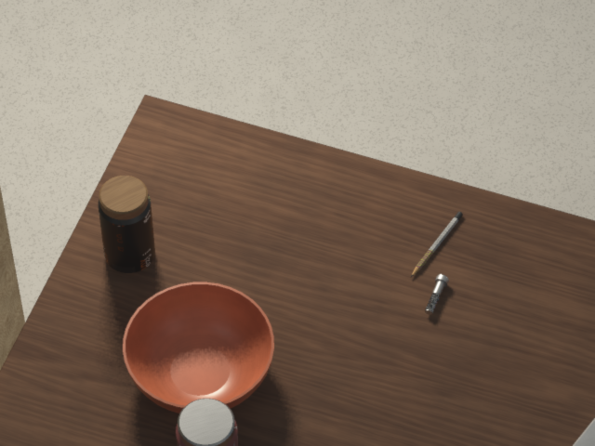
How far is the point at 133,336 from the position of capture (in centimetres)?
245.5

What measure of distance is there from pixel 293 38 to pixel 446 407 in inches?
52.73

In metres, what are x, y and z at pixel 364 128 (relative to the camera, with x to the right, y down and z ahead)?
(0.112, -0.157, 3.546)

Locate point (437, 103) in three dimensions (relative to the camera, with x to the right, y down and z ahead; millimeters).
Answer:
(234, -200, 3579)

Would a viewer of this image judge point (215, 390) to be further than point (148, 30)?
No

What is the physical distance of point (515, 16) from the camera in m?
3.70

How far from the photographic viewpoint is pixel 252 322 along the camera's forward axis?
2476mm

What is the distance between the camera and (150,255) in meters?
2.55

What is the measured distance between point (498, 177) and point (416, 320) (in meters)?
1.00

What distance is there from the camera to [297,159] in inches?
104.83

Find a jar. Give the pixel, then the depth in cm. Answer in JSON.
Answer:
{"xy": [126, 224], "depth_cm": 247.4}

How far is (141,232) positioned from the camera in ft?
8.20

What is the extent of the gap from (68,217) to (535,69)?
0.83 metres

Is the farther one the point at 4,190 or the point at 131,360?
the point at 4,190

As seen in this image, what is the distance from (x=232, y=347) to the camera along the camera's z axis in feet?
8.16

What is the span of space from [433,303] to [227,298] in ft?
0.80

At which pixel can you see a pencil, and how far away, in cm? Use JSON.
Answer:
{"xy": [437, 242], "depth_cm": 257.8}

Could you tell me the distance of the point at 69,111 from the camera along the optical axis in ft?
11.70

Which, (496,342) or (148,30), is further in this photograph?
(148,30)
